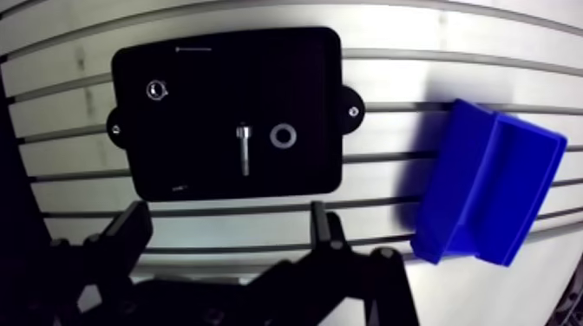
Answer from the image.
Input: Scanning the photo from its left edge to its right, does the centre come after or before the blue bin at pixel (501,154)?
Options: before | after
Output: before
Input: Suppose the washer at pixel (282,145) exactly fills one box and the blue bin at pixel (501,154) exactly fills another. Which box holds the blue bin at pixel (501,154), the smaller box or the bigger box?
Options: the smaller box | the bigger box
Output: the bigger box
Input: If a gripper carried one of them right in front of its camera, which would leave less of the scene visible, the blue bin at pixel (501,154) or the washer at pixel (282,145)?
Options: the washer | the blue bin
Output: the blue bin
